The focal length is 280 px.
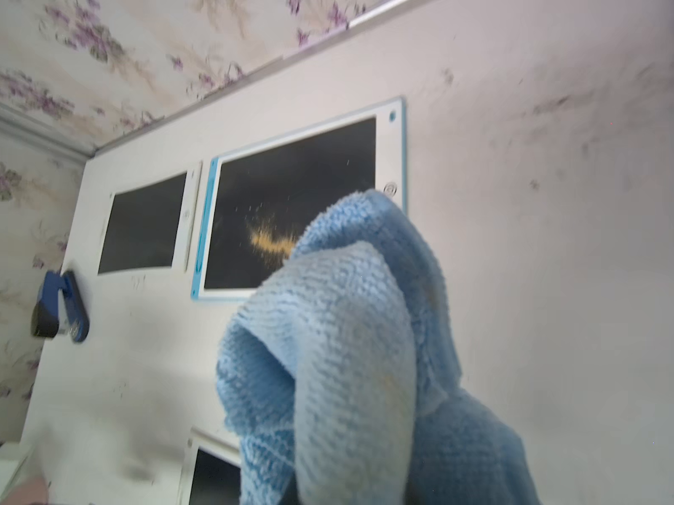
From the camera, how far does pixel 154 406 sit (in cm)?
36.8

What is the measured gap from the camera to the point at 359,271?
0.070 metres

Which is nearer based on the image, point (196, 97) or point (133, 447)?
point (133, 447)

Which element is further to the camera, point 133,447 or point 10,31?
point 10,31

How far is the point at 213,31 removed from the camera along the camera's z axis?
0.417 metres

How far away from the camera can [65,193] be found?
2.102 feet

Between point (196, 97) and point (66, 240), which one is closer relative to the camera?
point (196, 97)

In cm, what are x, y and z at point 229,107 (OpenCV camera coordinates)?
(-16.1, -20.5, 43.3)

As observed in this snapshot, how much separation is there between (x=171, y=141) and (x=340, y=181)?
14.13 inches

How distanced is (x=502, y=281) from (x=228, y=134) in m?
0.392

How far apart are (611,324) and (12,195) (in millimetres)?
916

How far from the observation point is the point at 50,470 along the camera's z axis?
45.7 cm

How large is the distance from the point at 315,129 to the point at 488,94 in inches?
7.14

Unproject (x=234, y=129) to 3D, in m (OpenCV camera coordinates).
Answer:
(-0.145, -0.164, 0.411)

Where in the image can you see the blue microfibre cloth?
(334, 349)

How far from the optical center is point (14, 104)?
0.546 m

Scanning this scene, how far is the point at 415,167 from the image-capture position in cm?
26.6

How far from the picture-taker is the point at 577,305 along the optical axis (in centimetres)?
18.9
